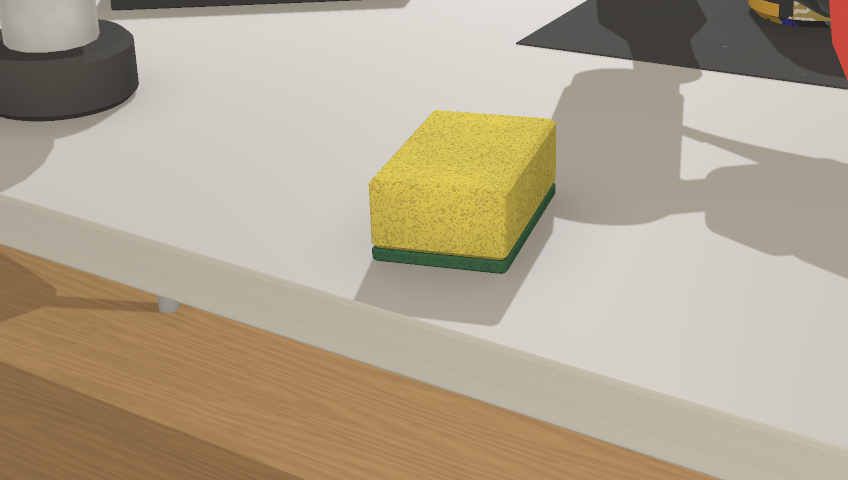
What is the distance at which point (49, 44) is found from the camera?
86.9cm

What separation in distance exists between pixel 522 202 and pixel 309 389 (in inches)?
52.26

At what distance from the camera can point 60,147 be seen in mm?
832

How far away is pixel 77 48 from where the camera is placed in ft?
2.869

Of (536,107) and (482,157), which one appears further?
(536,107)

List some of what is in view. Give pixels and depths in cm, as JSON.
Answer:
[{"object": "sponge", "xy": [464, 191], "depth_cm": 66.2}]

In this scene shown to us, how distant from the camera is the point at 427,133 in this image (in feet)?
2.373

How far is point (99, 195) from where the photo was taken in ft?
2.522

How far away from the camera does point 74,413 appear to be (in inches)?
76.74

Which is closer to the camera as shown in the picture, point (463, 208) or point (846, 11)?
point (463, 208)

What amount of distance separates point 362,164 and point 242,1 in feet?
1.041

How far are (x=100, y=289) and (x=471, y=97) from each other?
4.860ft

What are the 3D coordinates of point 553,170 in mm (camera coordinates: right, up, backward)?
(61, 33, -741)

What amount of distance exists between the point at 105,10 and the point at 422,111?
31.3 centimetres

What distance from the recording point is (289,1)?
3.519ft

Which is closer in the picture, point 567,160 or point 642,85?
point 567,160

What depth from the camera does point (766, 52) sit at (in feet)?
3.073

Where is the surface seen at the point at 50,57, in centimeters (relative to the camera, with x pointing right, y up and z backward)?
(-20.5, 10.0, -86.1)
